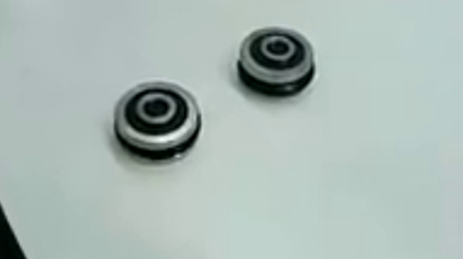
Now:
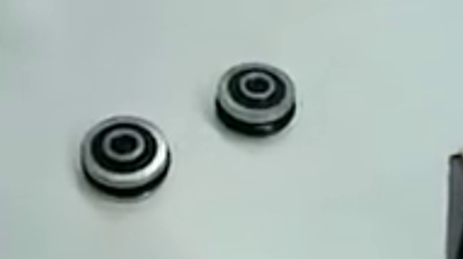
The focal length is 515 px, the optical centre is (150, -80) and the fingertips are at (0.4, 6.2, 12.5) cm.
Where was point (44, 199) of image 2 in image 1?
[80, 166]
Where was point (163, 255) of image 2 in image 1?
[199, 213]
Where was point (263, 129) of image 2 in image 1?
[284, 89]
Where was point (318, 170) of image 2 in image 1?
[339, 128]
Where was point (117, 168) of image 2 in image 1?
[151, 130]
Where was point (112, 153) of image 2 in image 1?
[146, 117]
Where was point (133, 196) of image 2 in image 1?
[166, 158]
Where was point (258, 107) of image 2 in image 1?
[279, 68]
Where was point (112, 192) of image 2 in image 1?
[146, 154]
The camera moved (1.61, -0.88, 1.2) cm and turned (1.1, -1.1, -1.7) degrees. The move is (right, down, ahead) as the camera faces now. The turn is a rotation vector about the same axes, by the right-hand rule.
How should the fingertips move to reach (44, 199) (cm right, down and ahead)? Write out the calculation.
In image 1: (80, 166)
Lens distortion: too large to triangulate
Depth ~ 21.8 cm
Right of the camera ~ -5.1 cm
Down from the camera ~ 13.5 cm
From the fingertips = (right, down, depth) - fingertips = (-5.1, 13.5, 21.8) - (0.4, 6.2, 12.5) = (-5.5, 7.3, 9.3) cm
Would closing now pinch that exact spot? no
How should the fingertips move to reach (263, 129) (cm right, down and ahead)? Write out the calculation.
In image 1: (284, 89)
Lens distortion: significant, but it mostly cancels in the depth
Corrected for the turn = (284, 89) rotated by (-1.1, 1.1, 1.7) degrees = (290, 105)
Disparity in x = 290 - 263 = 27 px
Pixels from centre = 290 - 150 = 140 px
Depth = (focal length * move right - pixels from centre * move ahead) / disparity = (515 * 1.61 - 140 * 1.2) / 27 = (829.15 - 168) / 27 = 661.15 / 27 = 24.5 cm
Right of the camera ~ 5.8 cm
Down from the camera ~ 10.8 cm
From the fingertips = (right, down, depth) - fingertips = (5.8, 10.8, 24.5) - (0.4, 6.2, 12.5) = (5.4, 4.6, 12.0) cm
Would closing now pinch that exact spot? no
